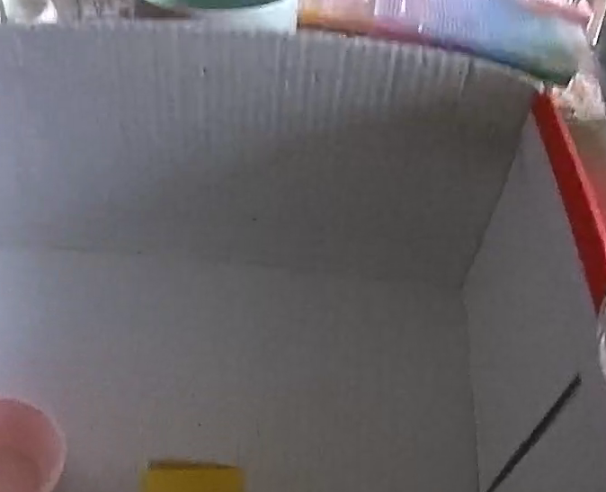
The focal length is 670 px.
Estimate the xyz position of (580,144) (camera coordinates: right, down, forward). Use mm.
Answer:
(115, -46, 259)

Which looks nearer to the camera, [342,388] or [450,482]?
[450,482]

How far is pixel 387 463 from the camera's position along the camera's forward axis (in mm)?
228

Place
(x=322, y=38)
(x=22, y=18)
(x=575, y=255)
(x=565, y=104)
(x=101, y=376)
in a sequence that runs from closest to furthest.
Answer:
(x=575, y=255)
(x=322, y=38)
(x=101, y=376)
(x=22, y=18)
(x=565, y=104)

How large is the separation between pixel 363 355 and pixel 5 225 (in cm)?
15.9

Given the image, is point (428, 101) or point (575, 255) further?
point (428, 101)

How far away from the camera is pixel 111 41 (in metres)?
0.214

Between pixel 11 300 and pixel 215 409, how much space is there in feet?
0.324

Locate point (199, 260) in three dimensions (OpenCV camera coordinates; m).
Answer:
(-0.044, 0.006, 0.281)

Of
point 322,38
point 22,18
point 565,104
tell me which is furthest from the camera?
point 565,104

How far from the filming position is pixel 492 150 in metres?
0.237

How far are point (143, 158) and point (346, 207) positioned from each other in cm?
7.9

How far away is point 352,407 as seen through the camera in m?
0.243

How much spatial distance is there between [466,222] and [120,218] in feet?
0.452

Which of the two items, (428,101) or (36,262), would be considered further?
(36,262)

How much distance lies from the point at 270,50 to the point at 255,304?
104mm

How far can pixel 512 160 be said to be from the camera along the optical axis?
0.238 m

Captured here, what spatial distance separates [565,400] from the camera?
17.2 cm

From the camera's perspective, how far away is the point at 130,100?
0.754 ft

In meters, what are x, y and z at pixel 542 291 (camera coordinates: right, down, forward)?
(0.074, 0.011, 0.199)

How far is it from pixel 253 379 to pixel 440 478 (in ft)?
0.257

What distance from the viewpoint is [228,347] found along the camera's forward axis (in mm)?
254

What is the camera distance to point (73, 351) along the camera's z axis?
24.4 cm
